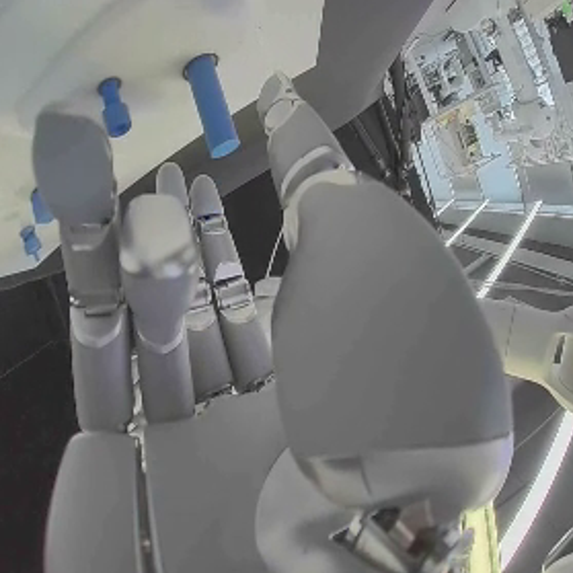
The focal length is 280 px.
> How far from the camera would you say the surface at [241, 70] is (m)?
0.162 m
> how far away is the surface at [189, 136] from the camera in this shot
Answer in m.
0.222 m
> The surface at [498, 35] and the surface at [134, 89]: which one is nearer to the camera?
the surface at [134, 89]
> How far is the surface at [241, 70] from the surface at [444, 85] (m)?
3.747 m
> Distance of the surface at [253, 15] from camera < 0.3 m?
yes
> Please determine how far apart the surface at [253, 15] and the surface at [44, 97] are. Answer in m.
0.110 m
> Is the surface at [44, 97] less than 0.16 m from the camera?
yes
